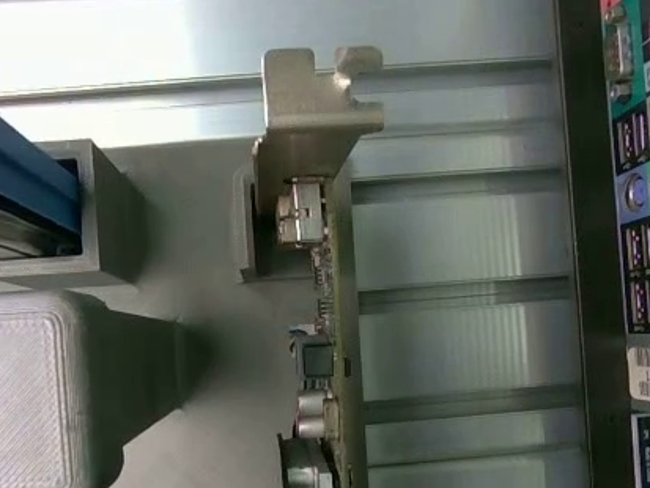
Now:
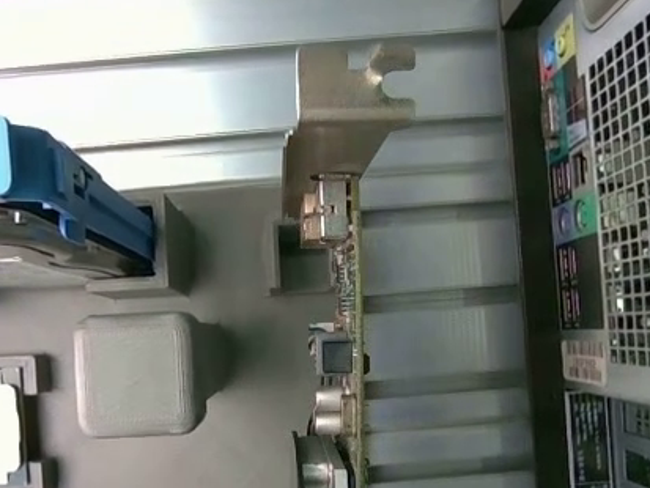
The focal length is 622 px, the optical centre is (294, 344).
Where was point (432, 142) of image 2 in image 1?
[457, 93]
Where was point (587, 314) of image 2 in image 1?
out of view
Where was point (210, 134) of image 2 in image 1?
[178, 80]
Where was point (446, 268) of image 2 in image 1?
[475, 254]
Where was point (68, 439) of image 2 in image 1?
out of view
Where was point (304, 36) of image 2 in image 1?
out of view
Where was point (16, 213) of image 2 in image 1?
out of view
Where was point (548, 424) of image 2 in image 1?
[609, 456]
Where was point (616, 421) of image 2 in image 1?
out of view
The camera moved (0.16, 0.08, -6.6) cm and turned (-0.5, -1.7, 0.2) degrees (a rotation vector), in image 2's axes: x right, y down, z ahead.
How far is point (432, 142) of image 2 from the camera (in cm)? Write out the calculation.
Same point in image 1: (457, 93)
Lens distortion: small
Without the rotation = (457, 93) rotated by (0.5, 1.7, -0.2) degrees = (477, 84)
Disparity in y = 84 - 142 = -58 px
Pixels from centre = 84 - 344 = -260 px
Depth = (focal length * move down - pixels from centre * move ahead) / disparity = (622 * 0.08 - (-260) * (-6.6)) / (-58) = (49.76 - 1716) / (-58) = -1666.24 / (-58) = 28.7 cm
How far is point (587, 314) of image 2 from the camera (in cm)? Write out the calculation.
Same point in image 1: out of view, so can't triangulate
Estimated depth: about 24.7 cm
